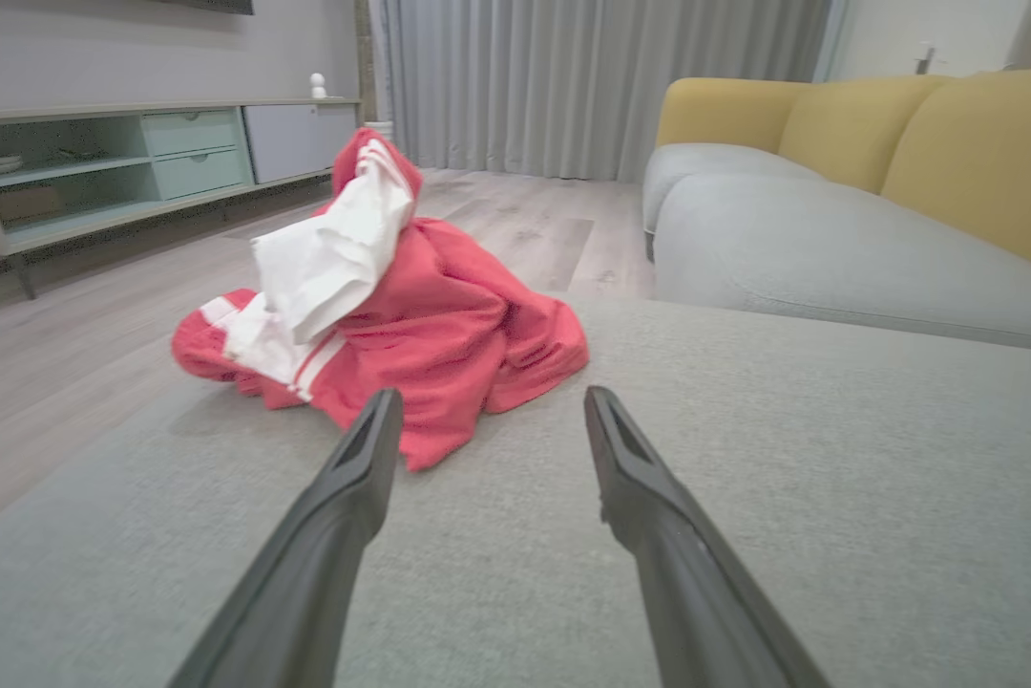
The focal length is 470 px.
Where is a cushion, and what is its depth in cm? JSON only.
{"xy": [789, 247], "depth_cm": 68.6}
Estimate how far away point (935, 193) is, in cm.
109.6
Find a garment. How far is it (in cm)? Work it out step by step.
Position in the image: (454, 337)
Endpoints: (267, 238), (474, 428)
Size in the image = √((474 − 267)² + (428 − 238)²) = 281 px
Real size ≈ 15.8 cm
Depth = focal length × real size / size in the image = 470 × 15.8 / 281 = 26.4 cm
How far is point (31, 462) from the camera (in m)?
0.76
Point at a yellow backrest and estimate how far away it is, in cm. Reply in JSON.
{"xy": [998, 156], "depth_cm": 90.7}
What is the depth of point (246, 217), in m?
2.21
